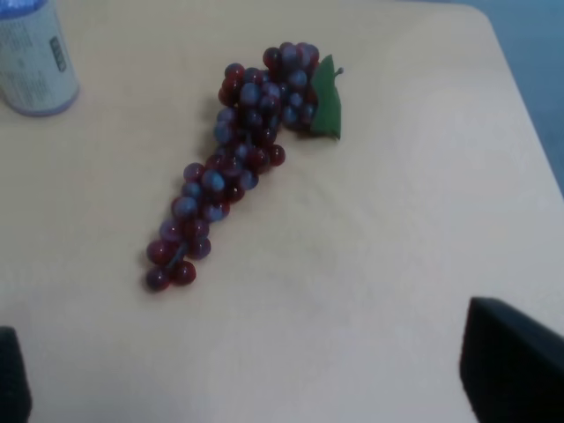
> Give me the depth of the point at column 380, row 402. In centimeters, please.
36.3cm
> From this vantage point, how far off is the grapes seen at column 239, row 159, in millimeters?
425mm
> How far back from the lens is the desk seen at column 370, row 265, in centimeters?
42.2cm
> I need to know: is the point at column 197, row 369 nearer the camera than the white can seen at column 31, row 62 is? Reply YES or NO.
YES
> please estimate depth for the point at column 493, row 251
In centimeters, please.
43.6cm
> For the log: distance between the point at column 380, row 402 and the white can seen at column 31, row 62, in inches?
14.8in
